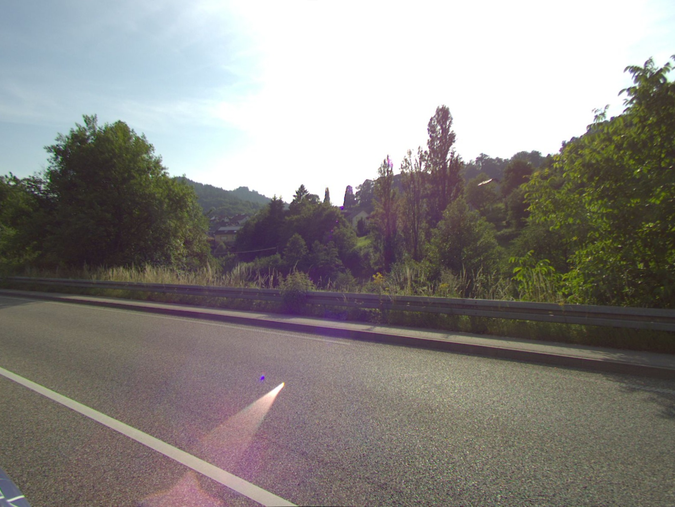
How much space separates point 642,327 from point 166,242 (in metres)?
22.3

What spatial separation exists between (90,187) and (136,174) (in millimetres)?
2464

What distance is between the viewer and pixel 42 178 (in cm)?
2451

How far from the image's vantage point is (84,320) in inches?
405

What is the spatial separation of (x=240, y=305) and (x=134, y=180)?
14188 millimetres

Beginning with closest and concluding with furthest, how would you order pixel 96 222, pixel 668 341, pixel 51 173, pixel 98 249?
pixel 668 341, pixel 96 222, pixel 98 249, pixel 51 173

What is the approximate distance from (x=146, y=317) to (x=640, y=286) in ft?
35.0

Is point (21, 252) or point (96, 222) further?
point (21, 252)

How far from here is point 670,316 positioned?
628cm

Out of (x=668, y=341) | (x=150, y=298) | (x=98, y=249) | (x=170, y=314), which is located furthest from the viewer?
(x=98, y=249)

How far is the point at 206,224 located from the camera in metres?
34.2

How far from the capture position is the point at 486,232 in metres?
27.0

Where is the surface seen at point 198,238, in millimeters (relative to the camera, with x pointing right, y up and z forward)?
(-11363, 1202, 33782)

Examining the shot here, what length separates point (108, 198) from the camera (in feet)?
68.9

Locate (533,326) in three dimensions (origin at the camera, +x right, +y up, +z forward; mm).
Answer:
(3311, -1203, 7331)

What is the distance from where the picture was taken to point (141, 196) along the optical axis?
20882mm

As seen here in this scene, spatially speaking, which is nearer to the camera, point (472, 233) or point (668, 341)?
point (668, 341)

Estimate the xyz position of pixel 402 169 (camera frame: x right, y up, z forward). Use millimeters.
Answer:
(11383, 14413, 74873)

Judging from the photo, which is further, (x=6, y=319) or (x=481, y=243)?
(x=481, y=243)

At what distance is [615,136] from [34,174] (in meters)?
29.5

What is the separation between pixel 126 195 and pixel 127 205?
31.1 inches

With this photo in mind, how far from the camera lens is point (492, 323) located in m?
7.91

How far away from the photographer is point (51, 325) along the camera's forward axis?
31.9ft
